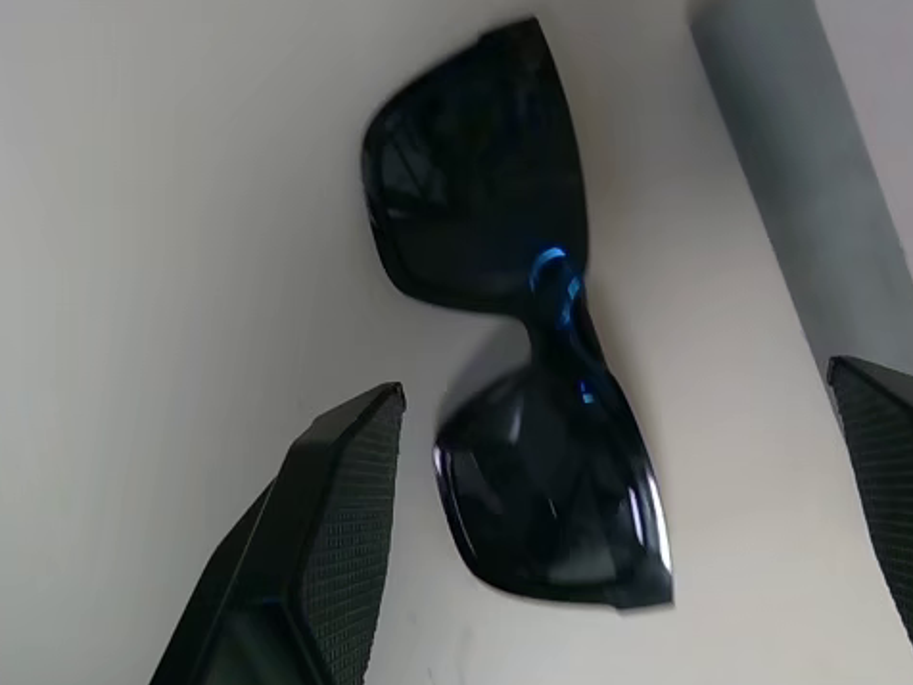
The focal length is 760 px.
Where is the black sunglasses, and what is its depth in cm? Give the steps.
Location: (532, 325)
Edge pixels: (444, 60), (572, 603)
Size in pixels = sqrt((572 - 444)**2 + (603 - 60)**2) = 558 px
Actual size ~ 13.5 cm
Depth = focal length * actual size / size in pixels = 760 * 13.5 / 558 = 18.4 cm
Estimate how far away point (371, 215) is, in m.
0.18
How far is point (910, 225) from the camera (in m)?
0.22
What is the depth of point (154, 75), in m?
0.18
